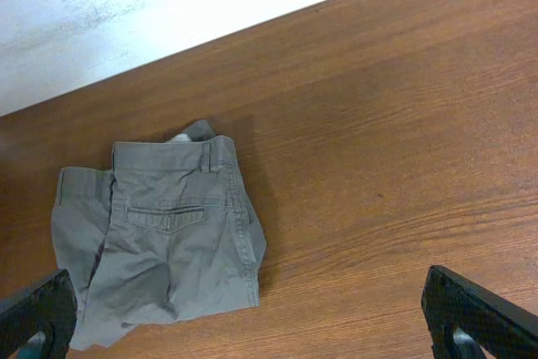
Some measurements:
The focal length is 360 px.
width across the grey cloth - 10.5 in
